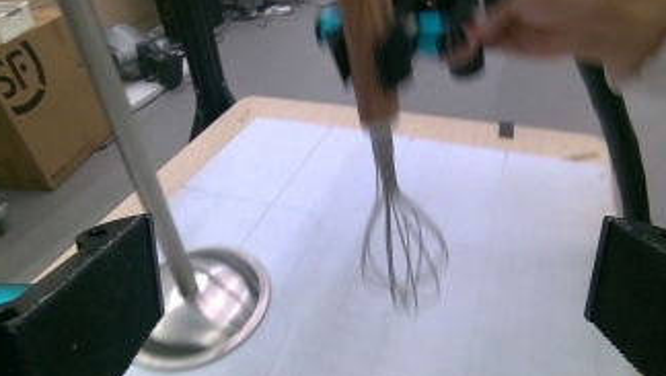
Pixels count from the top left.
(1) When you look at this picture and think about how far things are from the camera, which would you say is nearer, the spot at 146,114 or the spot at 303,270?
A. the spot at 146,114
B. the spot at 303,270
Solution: B.
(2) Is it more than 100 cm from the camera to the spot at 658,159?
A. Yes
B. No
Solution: A.
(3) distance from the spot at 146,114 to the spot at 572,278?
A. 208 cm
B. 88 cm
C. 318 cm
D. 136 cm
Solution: A.
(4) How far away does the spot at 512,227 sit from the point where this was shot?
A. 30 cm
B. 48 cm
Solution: B.
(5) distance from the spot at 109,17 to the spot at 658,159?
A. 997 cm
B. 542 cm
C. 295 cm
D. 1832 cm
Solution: C.
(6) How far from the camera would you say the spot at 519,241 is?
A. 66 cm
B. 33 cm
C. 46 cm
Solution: C.
